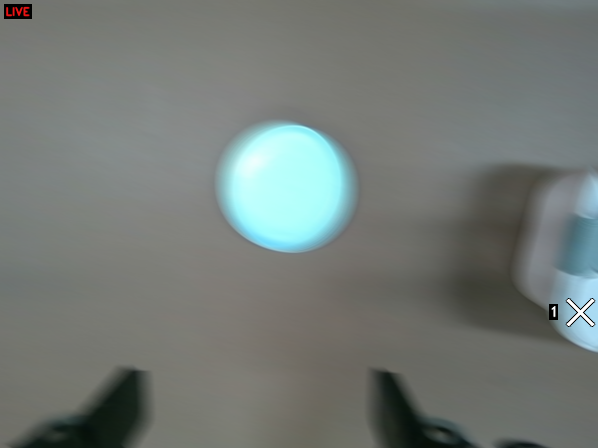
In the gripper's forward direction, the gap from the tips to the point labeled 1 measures 274 millimeters.
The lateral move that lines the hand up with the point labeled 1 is 348 millimeters right.
